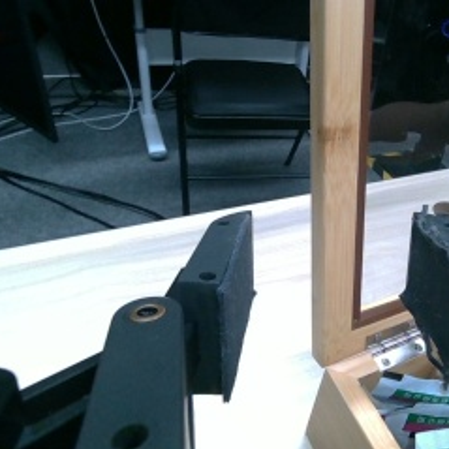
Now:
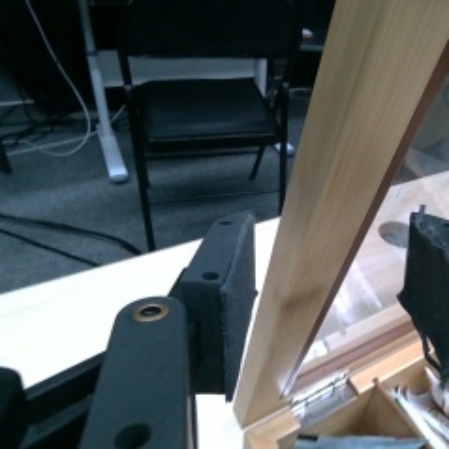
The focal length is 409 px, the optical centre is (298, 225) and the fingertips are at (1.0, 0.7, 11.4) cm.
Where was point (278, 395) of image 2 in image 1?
[355, 341]
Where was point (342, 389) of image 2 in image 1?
[417, 341]
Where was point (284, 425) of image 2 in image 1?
[364, 366]
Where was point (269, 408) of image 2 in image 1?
[347, 352]
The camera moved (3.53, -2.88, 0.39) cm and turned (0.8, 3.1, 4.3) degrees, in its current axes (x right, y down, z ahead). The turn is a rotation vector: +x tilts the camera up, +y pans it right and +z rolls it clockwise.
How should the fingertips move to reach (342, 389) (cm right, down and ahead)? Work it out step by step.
Same point in image 1: (417, 341)
Lens distortion: small
With the camera's turn undone = (417, 341) rotated by (-0.8, -3.1, -4.3) degrees = (402, 337)
Shift in x = 402 - 342 = 60 px
Pixels from centre = 402 - 298 = 104 px
Depth = (focal length · move right - pixels from centre · move ahead) / shift = (409 · 3.53 - 104 · 0.39) / 60 = (1443.77 - 40.56) / 60 = 1403.21 / 60 = 23.4 cm
Right of the camera = (x - centre x) · depth / focal length = (342 - 298) · 23.4 / 409 = 2.5 cm
Down from the camera = (y - centre y) · depth / focal length = (389 - 225) · 23.4 / 409 = 9.4 cm
From the fingertips = (right, down, depth) - fingertips = (2.5, 9.4, 23.4) - (1.0, 0.7, 11.4) = (1.5, 8.7, 12.0) cm
Would closing now pinch that exact spot? no
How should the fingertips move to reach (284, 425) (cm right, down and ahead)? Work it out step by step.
Same point in image 1: (364, 366)
Lens distortion: small
With the camera's turn undone = (364, 366) rotated by (-0.8, -3.1, -4.3) degrees = (352, 367)
Shift in x = 352 - 284 = 68 px
Pixels from centre = 352 - 298 = 54 px
Depth = (focal length · move right - pixels from centre · move ahead) / shift = (409 · 3.53 - 54 · 0.39) / 68 = (1443.77 - 21.06) / 68 = 1422.71 / 68 = 20.9 cm
Right of the camera = (x - centre x) · depth / focal length = (284 - 298) · 20.9 / 409 = -0.7 cm
Down from the camera = (y - centre y) · depth / focal length = (425 - 225) · 20.9 / 409 = 10.2 cm
From the fingertips = (right, down, depth) - fingertips = (-0.7, 10.2, 20.9) - (1.0, 0.7, 11.4) = (-1.7, 9.5, 9.5) cm
Would closing now pinch that exact spot? no
